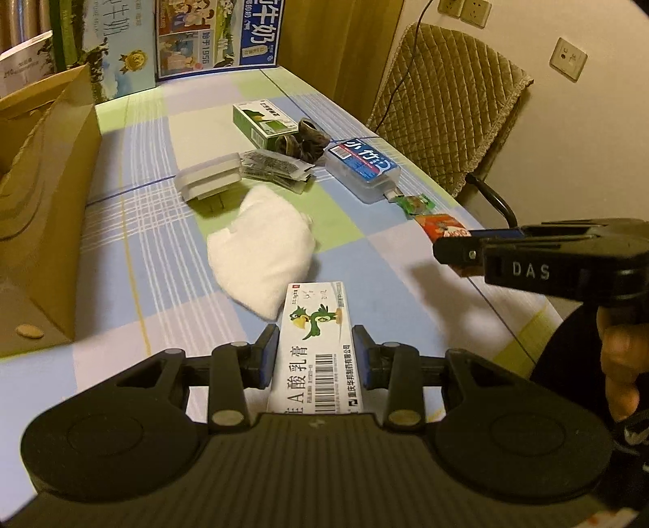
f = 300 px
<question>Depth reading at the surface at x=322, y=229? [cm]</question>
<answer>30.5 cm</answer>
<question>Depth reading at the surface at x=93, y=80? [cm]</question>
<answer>38.4 cm</answer>
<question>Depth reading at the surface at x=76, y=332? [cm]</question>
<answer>18.7 cm</answer>
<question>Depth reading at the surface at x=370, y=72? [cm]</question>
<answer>89.8 cm</answer>
